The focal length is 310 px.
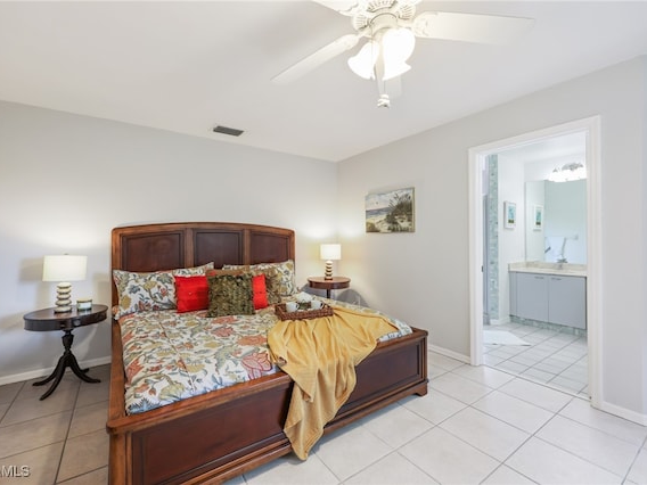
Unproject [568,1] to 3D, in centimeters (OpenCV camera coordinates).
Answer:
(129, -127, 165)

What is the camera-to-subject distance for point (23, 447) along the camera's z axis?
1855mm

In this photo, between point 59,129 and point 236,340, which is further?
point 59,129

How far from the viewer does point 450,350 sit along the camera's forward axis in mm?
3358

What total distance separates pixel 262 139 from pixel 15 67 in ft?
7.31

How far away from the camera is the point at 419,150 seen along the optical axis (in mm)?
3645

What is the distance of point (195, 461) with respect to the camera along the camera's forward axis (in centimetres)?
152

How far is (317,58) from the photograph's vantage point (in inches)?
63.3

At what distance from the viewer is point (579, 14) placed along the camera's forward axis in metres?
1.74

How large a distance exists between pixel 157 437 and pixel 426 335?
6.61 ft

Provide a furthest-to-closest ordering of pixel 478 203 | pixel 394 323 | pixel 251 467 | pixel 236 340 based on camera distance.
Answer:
pixel 478 203
pixel 394 323
pixel 236 340
pixel 251 467

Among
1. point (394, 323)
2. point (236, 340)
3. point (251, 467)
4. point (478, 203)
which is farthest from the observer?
point (478, 203)

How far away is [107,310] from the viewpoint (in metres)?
2.86

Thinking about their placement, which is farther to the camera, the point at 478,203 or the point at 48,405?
the point at 478,203

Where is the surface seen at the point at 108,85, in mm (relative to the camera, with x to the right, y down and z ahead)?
(-1750, -1275, 2459)

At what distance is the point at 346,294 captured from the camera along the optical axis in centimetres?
481

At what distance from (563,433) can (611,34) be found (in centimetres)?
255

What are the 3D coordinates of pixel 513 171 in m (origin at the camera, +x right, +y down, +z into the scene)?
(2.91, -1.10, 4.81)

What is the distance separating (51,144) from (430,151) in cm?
387

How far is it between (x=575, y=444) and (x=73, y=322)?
3.70 meters

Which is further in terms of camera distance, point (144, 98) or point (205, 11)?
point (144, 98)

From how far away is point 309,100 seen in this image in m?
2.77

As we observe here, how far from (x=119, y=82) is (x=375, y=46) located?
212 cm
